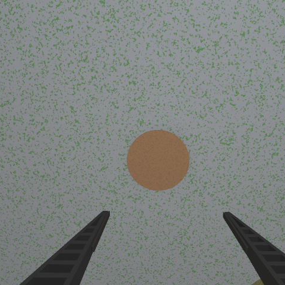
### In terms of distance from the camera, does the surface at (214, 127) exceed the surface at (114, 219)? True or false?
False.

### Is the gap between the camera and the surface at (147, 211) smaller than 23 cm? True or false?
False.

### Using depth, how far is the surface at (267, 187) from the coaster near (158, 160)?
About 18.9 cm apart.

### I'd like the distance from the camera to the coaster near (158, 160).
The camera is 30.3 cm from the coaster near (158, 160).

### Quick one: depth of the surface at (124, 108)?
It's about 29.7 cm away.

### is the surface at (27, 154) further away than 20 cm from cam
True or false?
True.

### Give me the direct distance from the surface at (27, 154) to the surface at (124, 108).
I get 17.7 cm.

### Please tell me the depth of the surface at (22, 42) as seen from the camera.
Estimated at 29.4 cm.

